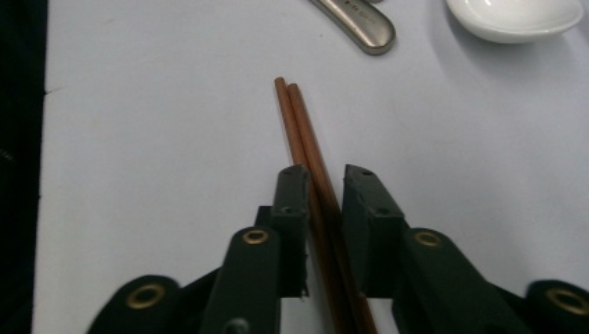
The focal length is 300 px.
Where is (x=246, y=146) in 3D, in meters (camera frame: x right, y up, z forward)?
(-0.019, 0.008, 0.121)

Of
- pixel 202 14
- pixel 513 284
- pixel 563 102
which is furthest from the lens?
pixel 202 14

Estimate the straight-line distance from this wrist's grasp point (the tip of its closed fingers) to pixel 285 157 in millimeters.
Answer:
16

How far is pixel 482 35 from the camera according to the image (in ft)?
0.388

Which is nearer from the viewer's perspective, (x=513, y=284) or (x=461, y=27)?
(x=513, y=284)

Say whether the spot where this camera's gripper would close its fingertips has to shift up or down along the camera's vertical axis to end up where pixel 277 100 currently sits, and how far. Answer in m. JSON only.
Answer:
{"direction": "up", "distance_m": 0.035}

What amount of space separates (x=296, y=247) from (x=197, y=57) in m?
0.108

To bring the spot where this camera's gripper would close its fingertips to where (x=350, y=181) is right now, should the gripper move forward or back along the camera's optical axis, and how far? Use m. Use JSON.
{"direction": "back", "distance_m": 0.027}

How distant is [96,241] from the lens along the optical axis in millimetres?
112

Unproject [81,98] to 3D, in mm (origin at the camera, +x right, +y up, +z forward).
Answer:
(-95, 31, 134)

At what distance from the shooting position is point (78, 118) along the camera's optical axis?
131 mm

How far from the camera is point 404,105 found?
0.124 meters

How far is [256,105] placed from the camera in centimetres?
12.8

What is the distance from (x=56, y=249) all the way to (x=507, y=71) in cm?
19.4

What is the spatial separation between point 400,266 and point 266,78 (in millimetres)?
97

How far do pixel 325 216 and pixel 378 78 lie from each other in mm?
68

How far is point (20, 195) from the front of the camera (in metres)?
0.120

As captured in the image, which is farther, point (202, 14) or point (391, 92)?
point (202, 14)

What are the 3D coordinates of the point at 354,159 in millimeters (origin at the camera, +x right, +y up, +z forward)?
(24, 3, 118)

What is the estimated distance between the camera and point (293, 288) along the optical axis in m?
0.068

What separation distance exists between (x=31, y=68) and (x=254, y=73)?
107 millimetres

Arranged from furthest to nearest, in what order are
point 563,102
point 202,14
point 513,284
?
1. point 202,14
2. point 563,102
3. point 513,284

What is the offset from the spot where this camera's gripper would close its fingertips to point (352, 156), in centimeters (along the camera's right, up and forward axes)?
(1.4, 1.1, 0.6)

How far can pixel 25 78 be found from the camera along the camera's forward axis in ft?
0.459

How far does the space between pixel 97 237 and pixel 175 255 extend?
3.1 centimetres

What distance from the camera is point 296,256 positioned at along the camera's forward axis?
0.223 ft

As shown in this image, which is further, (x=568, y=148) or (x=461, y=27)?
(x=461, y=27)
